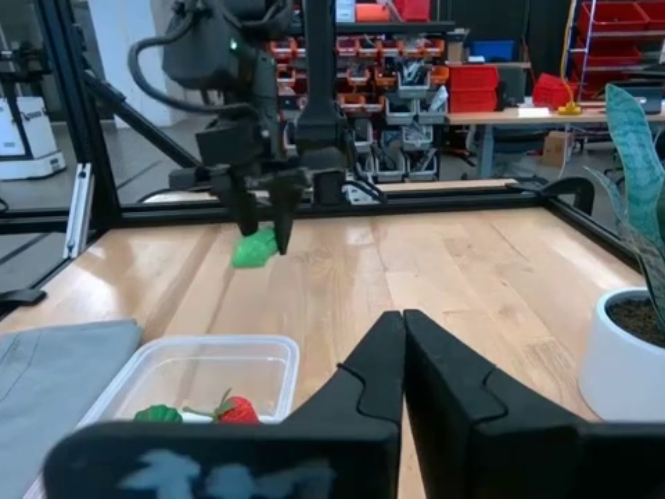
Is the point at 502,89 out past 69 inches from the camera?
Yes.
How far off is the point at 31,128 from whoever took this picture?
Around 141.7 inches.
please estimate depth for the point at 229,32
Around 14.7 inches.
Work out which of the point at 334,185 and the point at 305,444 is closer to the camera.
The point at 305,444.
